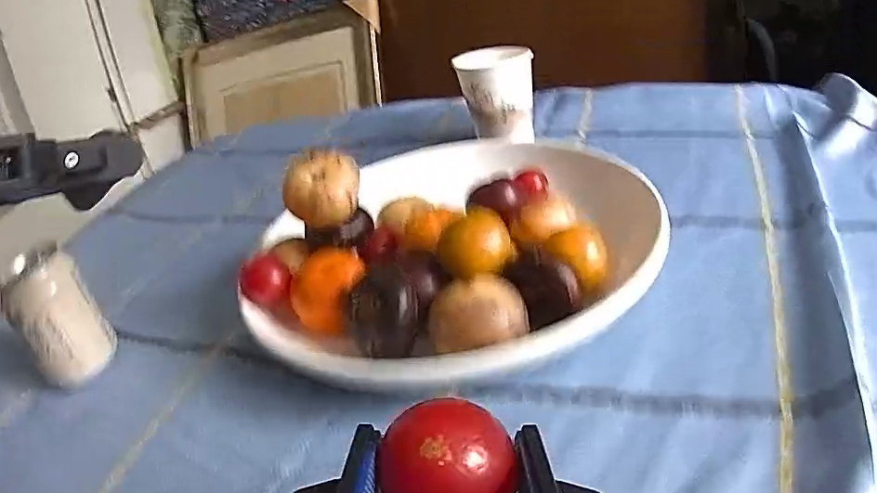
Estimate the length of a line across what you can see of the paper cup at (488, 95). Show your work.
Physical size ≈ 6.4 cm
Opposite edges: (462, 96), (533, 94)
Size in the image = √((533 - 462)² + (96 - 94)²) = 71 px
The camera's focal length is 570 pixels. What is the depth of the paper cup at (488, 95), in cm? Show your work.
Distance = focal length · physical size / size in the image = 570 · 6.4 / 71 = 51.4 cm
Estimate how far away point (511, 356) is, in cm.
23.5
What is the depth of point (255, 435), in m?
0.27
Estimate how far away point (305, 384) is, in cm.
29.8
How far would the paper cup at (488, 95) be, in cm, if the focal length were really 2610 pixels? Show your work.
Distance = focal length · physical size / size in the image = 2610 · 6.4 / 71 = 235.3 cm
